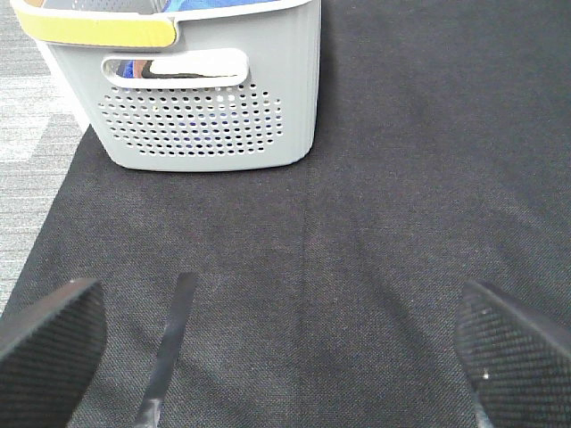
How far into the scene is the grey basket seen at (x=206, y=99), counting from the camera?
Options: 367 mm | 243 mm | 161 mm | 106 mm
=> 367 mm
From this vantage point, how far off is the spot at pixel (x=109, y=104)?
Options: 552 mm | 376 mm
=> 376 mm
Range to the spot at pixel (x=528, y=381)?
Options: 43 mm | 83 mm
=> 83 mm
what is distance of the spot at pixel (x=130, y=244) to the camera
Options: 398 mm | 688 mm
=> 398 mm
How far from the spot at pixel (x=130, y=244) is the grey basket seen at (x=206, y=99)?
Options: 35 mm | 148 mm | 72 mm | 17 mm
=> 148 mm
